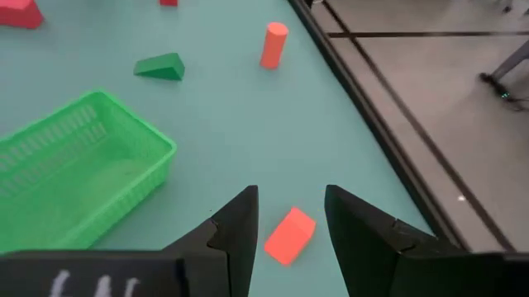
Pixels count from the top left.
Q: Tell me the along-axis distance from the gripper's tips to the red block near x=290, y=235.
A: ~11.2 centimetres.
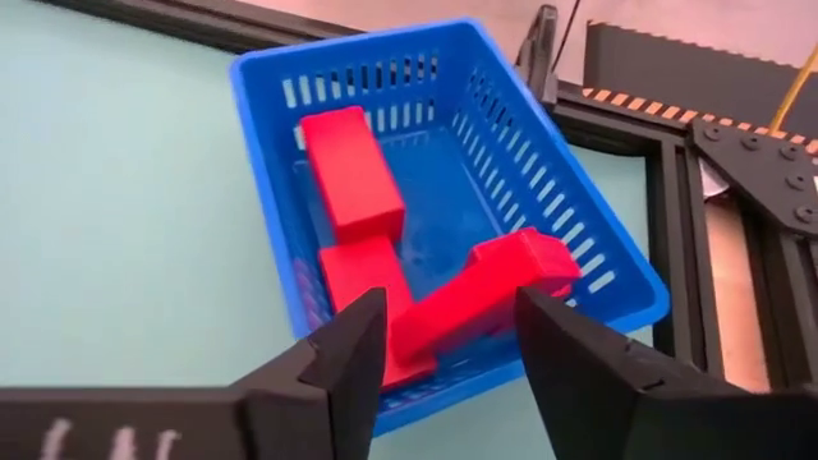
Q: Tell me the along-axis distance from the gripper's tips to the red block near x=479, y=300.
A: ~0.9 centimetres.
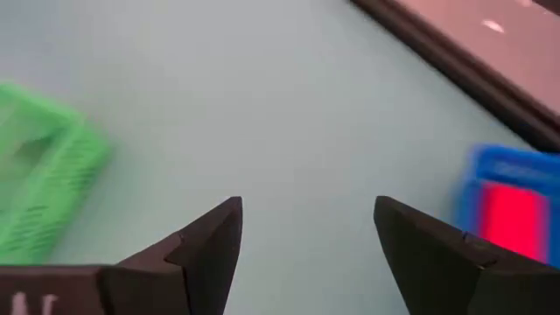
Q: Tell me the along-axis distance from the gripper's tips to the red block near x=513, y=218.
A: ~5.3 centimetres.
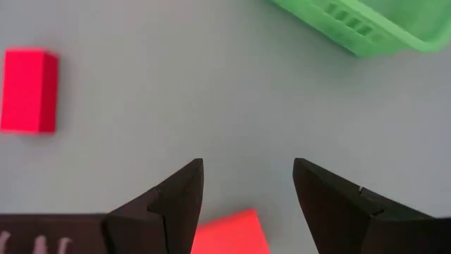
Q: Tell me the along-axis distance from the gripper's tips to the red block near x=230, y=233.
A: ~2.1 centimetres.
